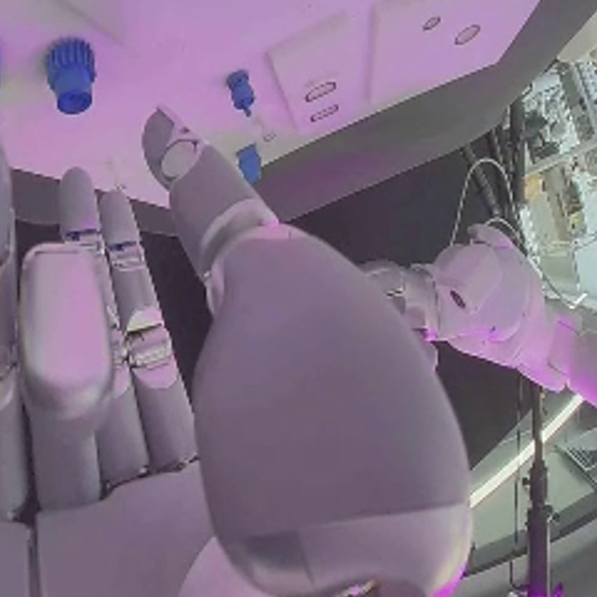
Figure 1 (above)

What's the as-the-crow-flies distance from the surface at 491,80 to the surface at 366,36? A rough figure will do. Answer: Roughly 10 inches
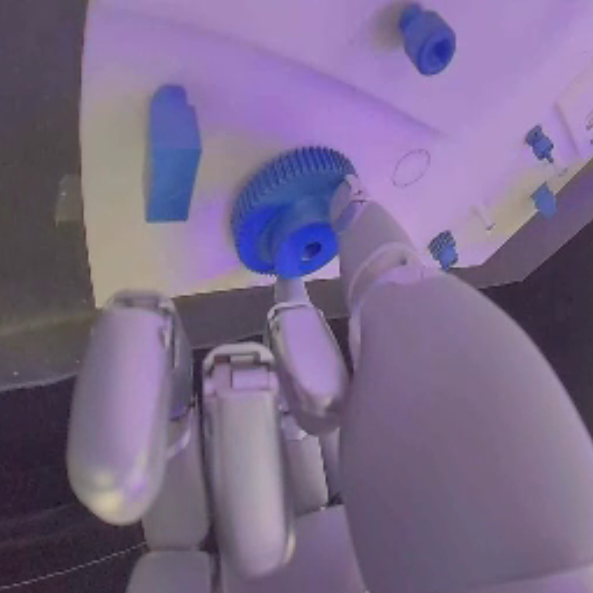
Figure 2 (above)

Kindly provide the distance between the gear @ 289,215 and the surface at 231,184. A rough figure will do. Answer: Roughly 1 inch
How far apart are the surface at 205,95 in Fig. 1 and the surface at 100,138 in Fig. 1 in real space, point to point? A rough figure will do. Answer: Roughly 3 inches
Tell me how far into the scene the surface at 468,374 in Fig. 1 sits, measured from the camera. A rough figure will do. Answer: Roughly 50 inches
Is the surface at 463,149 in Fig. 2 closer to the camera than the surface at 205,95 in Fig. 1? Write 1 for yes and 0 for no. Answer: 1
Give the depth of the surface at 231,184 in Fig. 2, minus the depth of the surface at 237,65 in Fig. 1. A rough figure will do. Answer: -2 inches
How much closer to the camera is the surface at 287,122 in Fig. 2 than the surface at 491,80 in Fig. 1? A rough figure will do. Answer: 9 inches
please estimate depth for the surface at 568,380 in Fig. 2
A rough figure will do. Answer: Roughly 27 inches
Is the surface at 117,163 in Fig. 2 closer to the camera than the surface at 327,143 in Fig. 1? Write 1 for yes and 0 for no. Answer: 1
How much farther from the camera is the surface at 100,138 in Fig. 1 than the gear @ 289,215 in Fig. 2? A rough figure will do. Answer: 2 inches
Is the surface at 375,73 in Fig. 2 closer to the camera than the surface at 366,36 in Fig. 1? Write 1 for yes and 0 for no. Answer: 1
